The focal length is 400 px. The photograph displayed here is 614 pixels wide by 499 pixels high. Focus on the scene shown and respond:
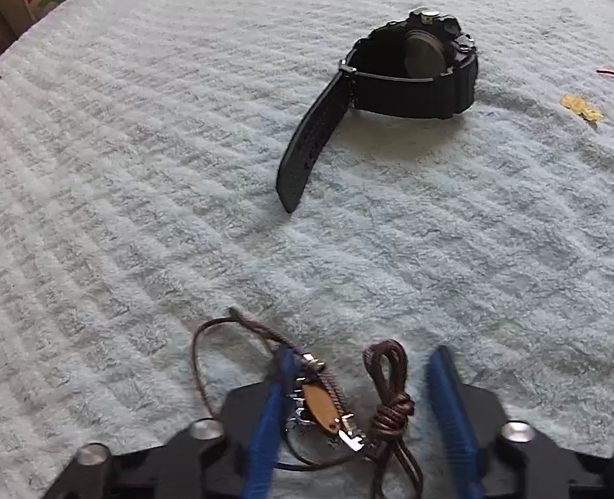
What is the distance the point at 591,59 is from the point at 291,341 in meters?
0.312

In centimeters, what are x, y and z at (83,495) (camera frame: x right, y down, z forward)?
(-4.5, 4.6, 5.6)

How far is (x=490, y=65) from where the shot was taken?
0.693 feet

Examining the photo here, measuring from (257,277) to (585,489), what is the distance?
0.119 meters

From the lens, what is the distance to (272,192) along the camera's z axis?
16.4 cm

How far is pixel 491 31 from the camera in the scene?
0.815 feet

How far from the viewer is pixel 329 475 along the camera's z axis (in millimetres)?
96

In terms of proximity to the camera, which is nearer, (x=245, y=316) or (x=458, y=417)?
(x=458, y=417)

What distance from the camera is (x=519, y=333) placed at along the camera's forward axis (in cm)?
11.4

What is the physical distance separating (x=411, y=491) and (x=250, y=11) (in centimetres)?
34.9

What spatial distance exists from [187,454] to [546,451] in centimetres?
7.3

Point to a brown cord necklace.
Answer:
(327,410)

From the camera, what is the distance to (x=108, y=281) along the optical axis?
146 mm

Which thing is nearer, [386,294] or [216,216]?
[386,294]

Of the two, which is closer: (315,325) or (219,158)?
(315,325)

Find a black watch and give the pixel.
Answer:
[414,73]

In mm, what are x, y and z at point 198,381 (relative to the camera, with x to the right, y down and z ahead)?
(-36, 41, 118)

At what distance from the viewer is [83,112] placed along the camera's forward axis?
233mm

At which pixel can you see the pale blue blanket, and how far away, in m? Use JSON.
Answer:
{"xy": [106, 214], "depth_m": 0.168}

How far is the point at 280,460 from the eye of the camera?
0.101 meters
